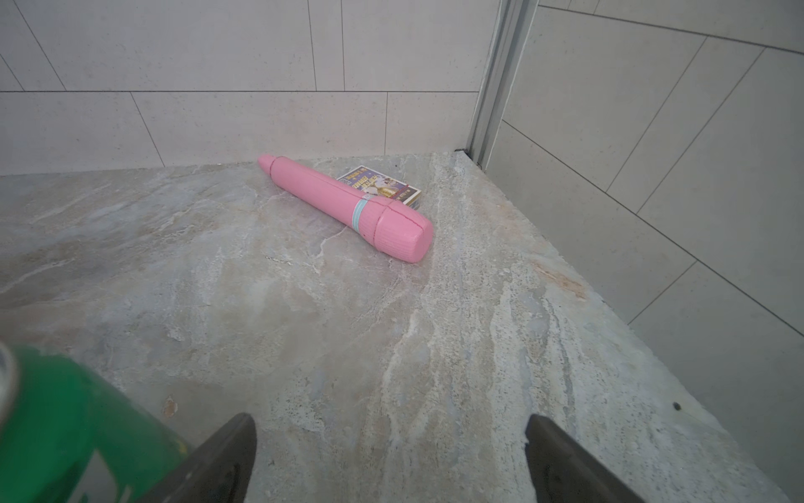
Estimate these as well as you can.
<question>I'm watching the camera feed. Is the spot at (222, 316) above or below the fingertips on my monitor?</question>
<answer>Above</answer>
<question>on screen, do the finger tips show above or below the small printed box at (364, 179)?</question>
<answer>Below</answer>
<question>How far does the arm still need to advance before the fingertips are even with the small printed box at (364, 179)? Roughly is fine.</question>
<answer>About 11 inches</answer>
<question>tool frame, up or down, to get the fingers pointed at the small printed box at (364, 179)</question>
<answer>Up</answer>
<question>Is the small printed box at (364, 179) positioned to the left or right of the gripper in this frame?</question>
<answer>Left</answer>
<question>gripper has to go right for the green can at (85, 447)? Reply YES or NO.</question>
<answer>NO</answer>
